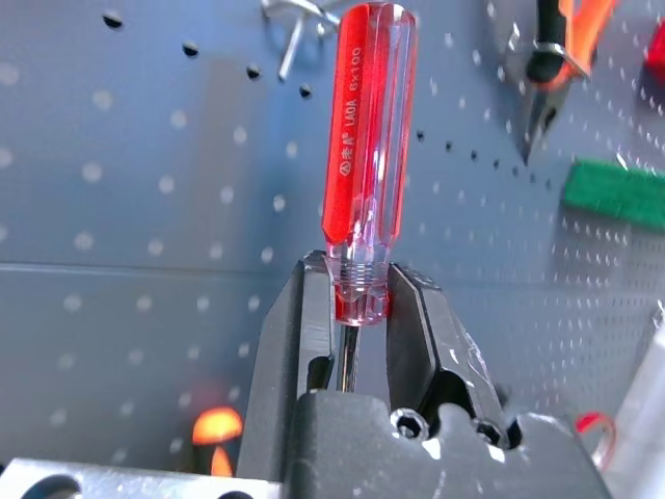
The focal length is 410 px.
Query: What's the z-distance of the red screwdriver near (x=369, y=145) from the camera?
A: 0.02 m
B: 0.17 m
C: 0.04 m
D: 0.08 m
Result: B
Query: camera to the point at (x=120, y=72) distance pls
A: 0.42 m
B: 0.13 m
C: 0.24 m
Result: B
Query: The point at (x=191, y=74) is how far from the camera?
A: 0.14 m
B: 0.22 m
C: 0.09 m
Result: A
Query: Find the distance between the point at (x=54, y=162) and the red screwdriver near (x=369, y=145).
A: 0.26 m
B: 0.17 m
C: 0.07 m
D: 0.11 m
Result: D
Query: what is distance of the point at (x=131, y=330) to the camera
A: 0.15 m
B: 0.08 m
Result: A
